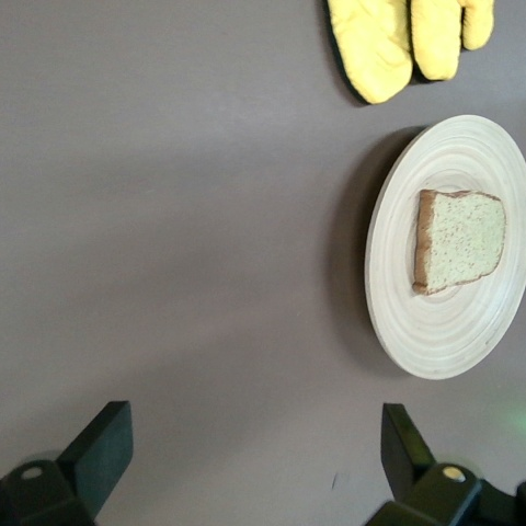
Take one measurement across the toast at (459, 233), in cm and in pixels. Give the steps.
Real size ≈ 10.9 cm
Edges: (457, 285), (462, 191)
Size in the image = √((462 − 457)² + (285 − 191)²) = 94 px
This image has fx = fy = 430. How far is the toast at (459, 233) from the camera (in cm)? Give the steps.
Distance from the camera = focal length × real size ÷ size in the image = 430 × 10.9 ÷ 94 = 49.9 cm
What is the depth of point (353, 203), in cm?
43.5
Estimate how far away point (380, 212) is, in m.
0.405
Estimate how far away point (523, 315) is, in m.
0.663
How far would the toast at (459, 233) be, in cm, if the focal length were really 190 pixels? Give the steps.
Distance from the camera = focal length × real size ÷ size in the image = 190 × 10.9 ÷ 94 = 22.0 cm
